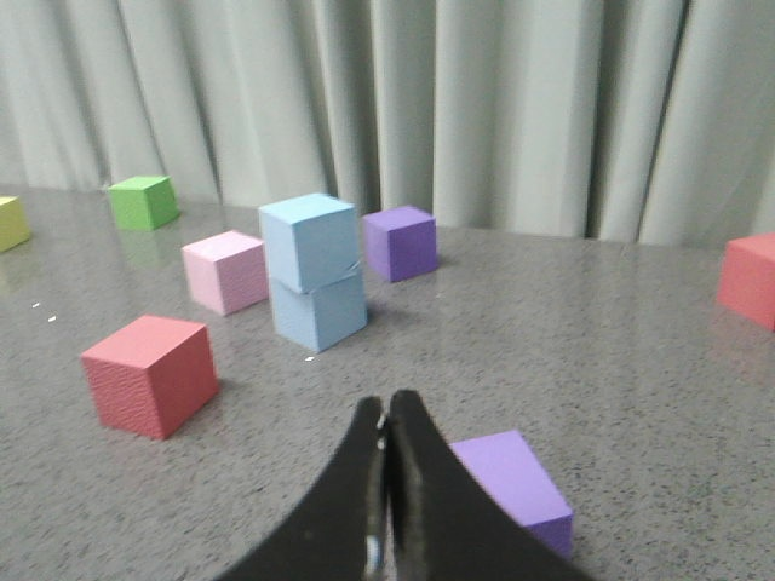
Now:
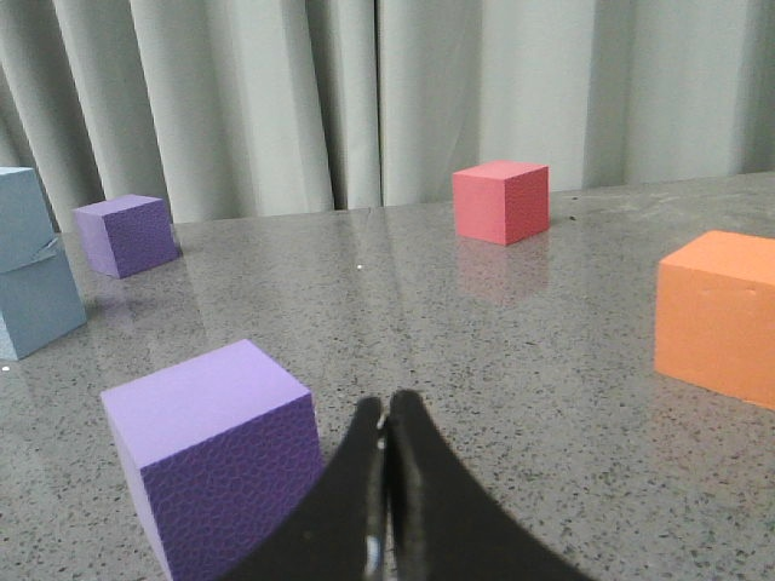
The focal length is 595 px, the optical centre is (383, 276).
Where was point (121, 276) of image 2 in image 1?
[392, 281]
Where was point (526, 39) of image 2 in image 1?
out of view
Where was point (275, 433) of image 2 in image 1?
[537, 540]
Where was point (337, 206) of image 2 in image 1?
[588, 232]
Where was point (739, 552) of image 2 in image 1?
out of view
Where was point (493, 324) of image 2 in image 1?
[742, 437]
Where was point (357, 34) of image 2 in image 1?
[650, 72]
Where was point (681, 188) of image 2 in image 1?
out of view
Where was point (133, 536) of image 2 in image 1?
hidden
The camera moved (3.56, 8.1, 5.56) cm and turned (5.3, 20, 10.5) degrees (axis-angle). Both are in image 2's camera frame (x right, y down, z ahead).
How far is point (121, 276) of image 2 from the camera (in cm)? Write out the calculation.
In image 1: (392, 281)
Lens distortion: small
Without the rotation = (392, 281) rotated by (-5.3, -20, -10.5) degrees = (183, 357)
Disparity in y = 357 - 276 = 81 px
Pixels from centre = 357 - 276 = 81 px
Depth = (focal length * move down - pixels from centre * move ahead) / disparity = (595 * 8.1 - 81 * 5.56) / 81 = (4819.5 - 450.36) / 81 = 4369.14 / 81 = 53.9 cm
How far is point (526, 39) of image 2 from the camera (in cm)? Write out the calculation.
In image 1: out of view, so can't triangulate
Depth by eye ~ 65.0 cm
